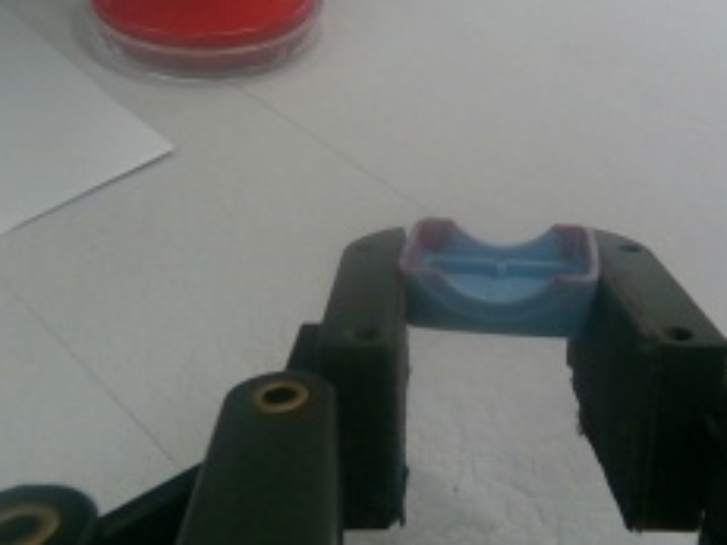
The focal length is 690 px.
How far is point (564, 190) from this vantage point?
7.86 inches

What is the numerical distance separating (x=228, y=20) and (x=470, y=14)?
99 millimetres

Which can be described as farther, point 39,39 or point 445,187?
point 39,39

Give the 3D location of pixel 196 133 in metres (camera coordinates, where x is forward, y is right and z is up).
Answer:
(0.207, -0.049, 0.041)

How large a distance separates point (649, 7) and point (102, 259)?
24.6 centimetres

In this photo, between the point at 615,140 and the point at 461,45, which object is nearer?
the point at 615,140

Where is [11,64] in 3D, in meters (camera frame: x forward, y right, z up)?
(0.225, -0.111, 0.066)

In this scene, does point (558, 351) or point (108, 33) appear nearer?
point (558, 351)

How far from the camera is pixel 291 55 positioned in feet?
0.784

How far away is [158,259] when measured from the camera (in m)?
0.174

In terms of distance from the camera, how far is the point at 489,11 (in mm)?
271

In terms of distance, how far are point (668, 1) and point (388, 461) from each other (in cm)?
29.7

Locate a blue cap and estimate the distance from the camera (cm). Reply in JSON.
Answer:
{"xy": [495, 278], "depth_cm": 8.0}

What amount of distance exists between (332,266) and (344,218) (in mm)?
18

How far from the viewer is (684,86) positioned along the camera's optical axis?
24.4 cm

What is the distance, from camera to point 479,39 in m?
0.257

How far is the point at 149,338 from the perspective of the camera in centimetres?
15.8

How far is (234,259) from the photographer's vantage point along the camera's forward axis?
175 millimetres
